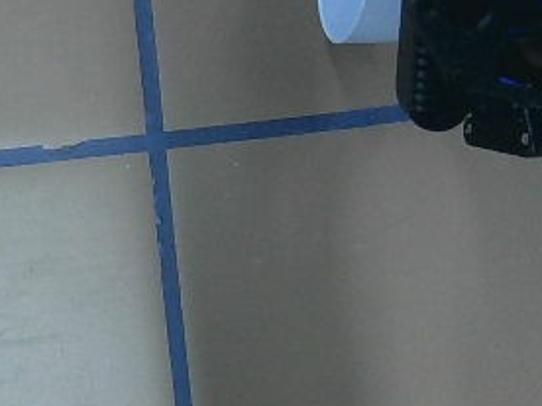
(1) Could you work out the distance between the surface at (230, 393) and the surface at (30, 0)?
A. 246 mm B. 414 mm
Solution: A.
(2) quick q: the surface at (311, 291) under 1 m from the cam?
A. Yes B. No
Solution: A.
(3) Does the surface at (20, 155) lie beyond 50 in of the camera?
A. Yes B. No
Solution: B.
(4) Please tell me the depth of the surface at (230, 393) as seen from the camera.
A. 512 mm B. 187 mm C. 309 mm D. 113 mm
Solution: A.
